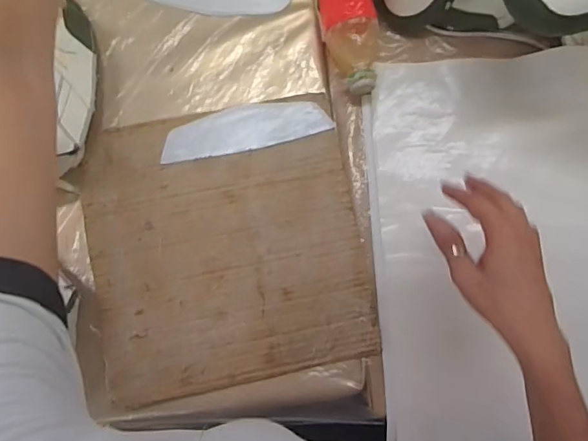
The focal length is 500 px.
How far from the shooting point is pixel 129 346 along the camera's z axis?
488 mm

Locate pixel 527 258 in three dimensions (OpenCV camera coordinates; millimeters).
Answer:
(178, 29, 378)

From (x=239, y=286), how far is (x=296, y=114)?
0.639ft

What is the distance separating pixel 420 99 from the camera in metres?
0.546

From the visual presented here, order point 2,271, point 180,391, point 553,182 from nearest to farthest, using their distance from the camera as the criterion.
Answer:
point 2,271
point 180,391
point 553,182

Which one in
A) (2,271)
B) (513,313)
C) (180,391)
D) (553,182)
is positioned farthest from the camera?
(553,182)

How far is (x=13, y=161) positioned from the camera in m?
0.265

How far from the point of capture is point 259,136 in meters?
0.531

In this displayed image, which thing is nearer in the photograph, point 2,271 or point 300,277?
point 2,271

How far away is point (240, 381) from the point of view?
0.489 meters

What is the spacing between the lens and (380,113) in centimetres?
54.4

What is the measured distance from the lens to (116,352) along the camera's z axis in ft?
1.595

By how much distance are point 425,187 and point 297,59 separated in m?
0.199

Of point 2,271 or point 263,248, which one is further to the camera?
point 263,248

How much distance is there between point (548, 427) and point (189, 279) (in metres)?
0.339

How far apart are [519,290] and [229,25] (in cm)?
40.5

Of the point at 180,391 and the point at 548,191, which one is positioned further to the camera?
the point at 548,191

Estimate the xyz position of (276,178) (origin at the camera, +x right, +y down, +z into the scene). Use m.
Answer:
(-0.018, -0.044, 0.524)

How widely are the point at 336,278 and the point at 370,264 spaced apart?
0.131 ft

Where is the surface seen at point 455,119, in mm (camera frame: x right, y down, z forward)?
(176, -110, 541)

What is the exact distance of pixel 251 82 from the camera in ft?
1.793

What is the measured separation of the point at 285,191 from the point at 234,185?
5.4 centimetres

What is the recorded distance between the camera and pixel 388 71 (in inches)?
21.38
